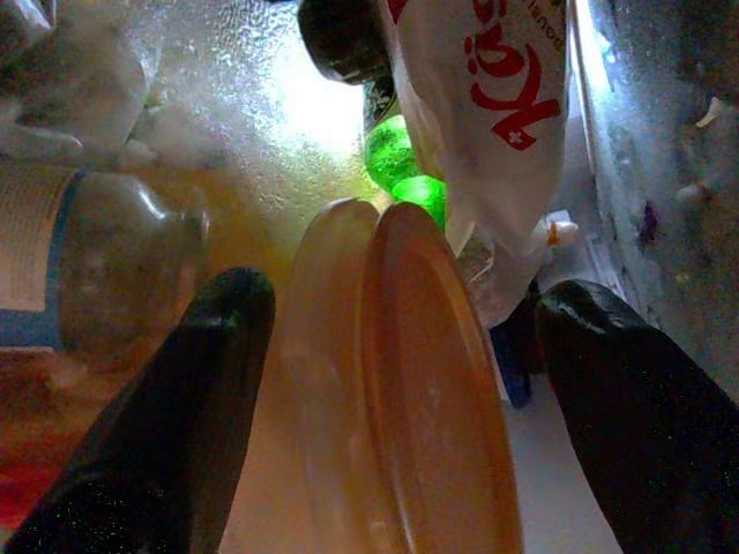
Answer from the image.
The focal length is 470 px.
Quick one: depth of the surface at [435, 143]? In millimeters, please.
237 mm
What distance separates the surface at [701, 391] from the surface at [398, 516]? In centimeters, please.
5.7 cm
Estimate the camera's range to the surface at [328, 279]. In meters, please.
0.112 m
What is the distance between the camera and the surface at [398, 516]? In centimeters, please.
9.1 cm
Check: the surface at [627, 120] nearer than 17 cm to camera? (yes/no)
No
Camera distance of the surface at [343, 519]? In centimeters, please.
9.3 cm
